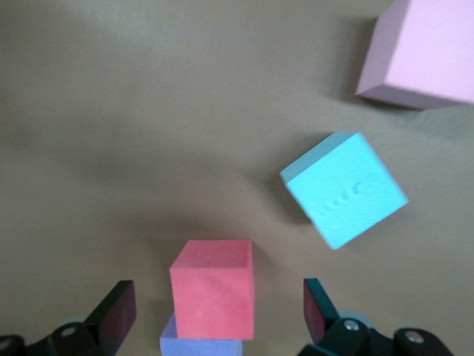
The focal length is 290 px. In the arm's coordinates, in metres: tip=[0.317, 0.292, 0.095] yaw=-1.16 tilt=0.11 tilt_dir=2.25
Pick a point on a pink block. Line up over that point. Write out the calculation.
Pink block: pixel (211, 272)
Spot straight below the gripper: (237, 228)
Offset right in the picture: about -0.012 m
Offset up in the picture: about -0.013 m
Picture right, in the arm's axes = (cos(yaw), sin(yaw)) = (cos(-1.16), sin(-1.16)) = (0.399, -0.917)
Picture up, in the arm's axes = (-sin(yaw), cos(yaw)) = (0.917, 0.399)
Move = offset right * picture right + offset up * picture up = -0.012 * (0.399, -0.917) + (-0.013) * (0.917, 0.399) = (-0.017, 0.006) m
New position = tip + move = (0.317, 0.292) + (-0.017, 0.006) = (0.300, 0.298) m
Length of the move = sqrt((-0.017)^2 + 0.006^2) = 0.018 m
Lined up before moving (within 0.02 m)? 0.018 < 0.02, so yes
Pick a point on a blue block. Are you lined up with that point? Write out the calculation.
Blue block: pixel (343, 187)
Spot straight below the gripper: (237, 228)
Offset right in the picture: about 0.077 m
Offset up in the picture: about 0.049 m
Picture right, in the arm's axes = (cos(yaw), sin(yaw)) = (cos(-1.16), sin(-1.16)) = (0.399, -0.917)
Picture up, in the arm's axes = (-sin(yaw), cos(yaw)) = (0.917, 0.399)
Move = offset right * picture right + offset up * picture up = 0.077 * (0.399, -0.917) + 0.049 * (0.917, 0.399) = (0.076, -0.051) m
New position = tip + move = (0.317, 0.292) + (0.076, -0.051) = (0.393, 0.241) m
Length of the move = sqrt(0.076^2 + (-0.051)^2) = 0.092 m
Lined up (within 0.02 m)? 0.092 >= 0.02, so no
